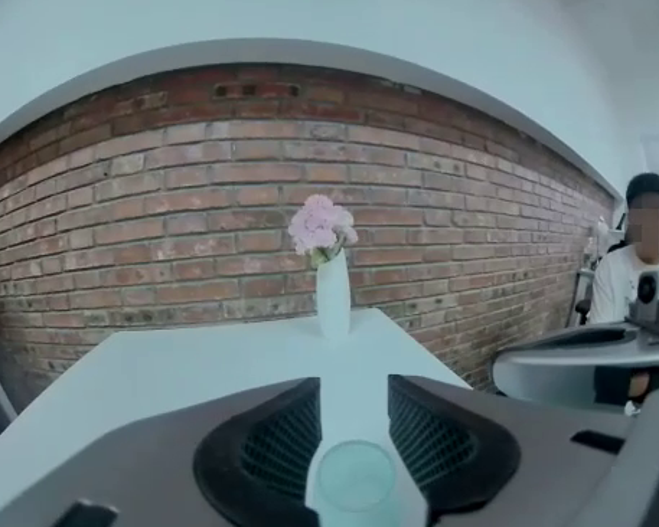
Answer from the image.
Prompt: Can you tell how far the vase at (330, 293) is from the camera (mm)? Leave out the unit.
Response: 456

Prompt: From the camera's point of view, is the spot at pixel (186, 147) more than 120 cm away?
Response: nope

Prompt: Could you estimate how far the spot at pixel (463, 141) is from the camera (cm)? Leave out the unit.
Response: 63.1

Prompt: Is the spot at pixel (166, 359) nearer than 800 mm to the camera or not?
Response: yep

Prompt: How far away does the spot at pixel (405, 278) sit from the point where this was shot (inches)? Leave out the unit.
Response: 25.8

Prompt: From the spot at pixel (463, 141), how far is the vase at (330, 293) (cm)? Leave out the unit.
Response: 70.2

